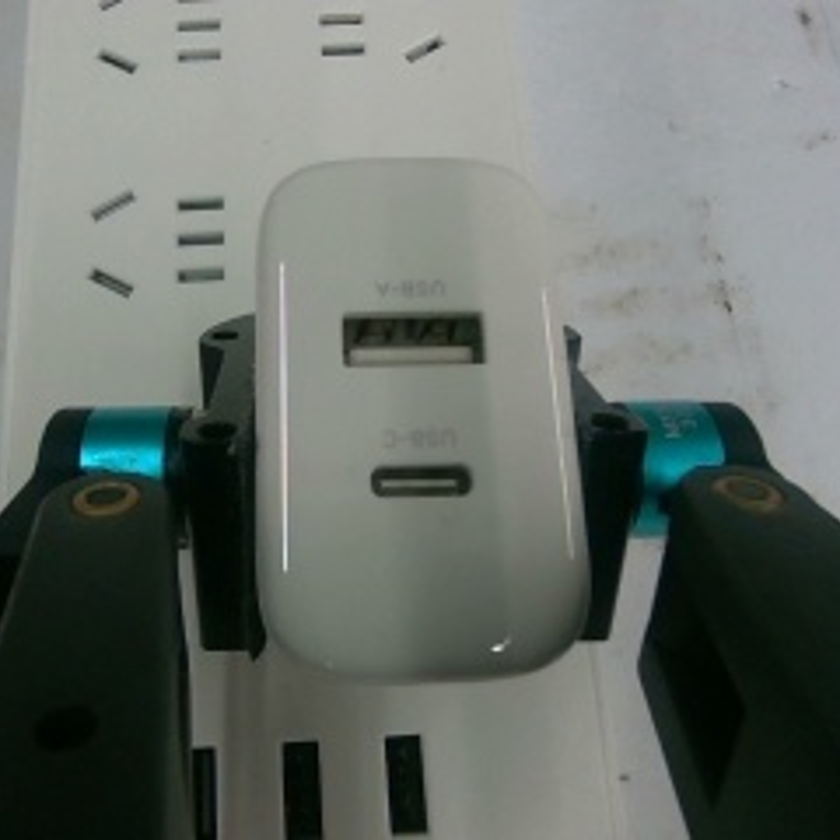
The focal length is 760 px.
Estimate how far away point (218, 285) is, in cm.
12.1
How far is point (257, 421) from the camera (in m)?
0.083
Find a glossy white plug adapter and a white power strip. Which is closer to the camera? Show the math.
Glossy white plug adapter: pixel (421, 558), depth ≈ 7.4 cm
White power strip: pixel (190, 96), depth ≈ 13.0 cm
Compare the depths: 7.4 < 13.0
Answer: glossy white plug adapter
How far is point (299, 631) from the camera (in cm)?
7.4
